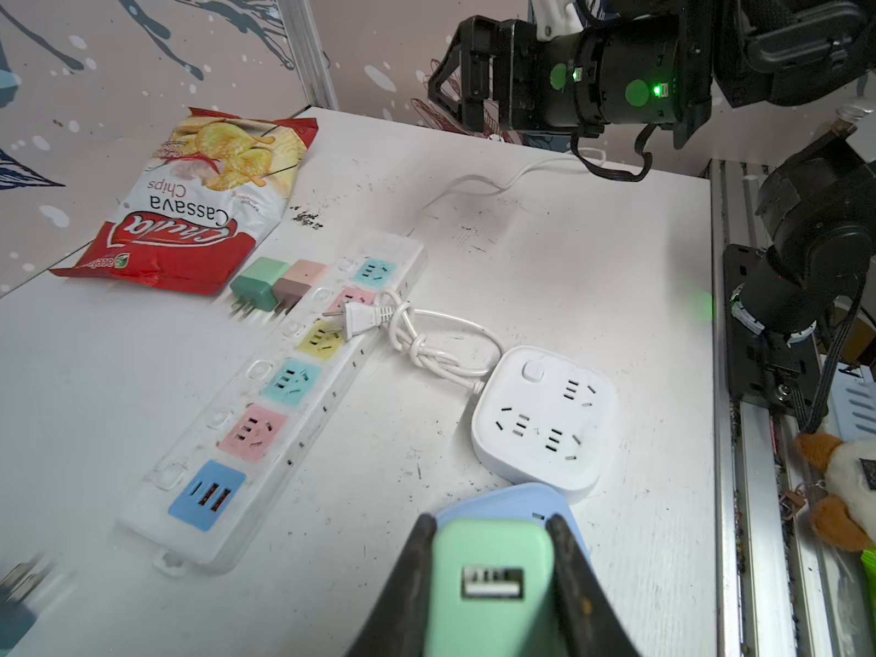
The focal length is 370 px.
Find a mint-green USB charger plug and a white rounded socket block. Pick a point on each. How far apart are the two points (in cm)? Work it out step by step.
Mint-green USB charger plug: at (493, 557), depth: about 7.4 cm
White rounded socket block: at (544, 416), depth: about 27.2 cm
Difference across the image: about 4.5 cm
Depth difference = 27.2 - 7.4 = 19.8 cm
Straight-line distance = sqrt(difference across the image^2 + depth difference^2) = sqrt(4.5^2 + 19.8^2) = 20.3 cm
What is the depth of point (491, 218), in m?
0.477
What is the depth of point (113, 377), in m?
0.329
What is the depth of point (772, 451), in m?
0.287
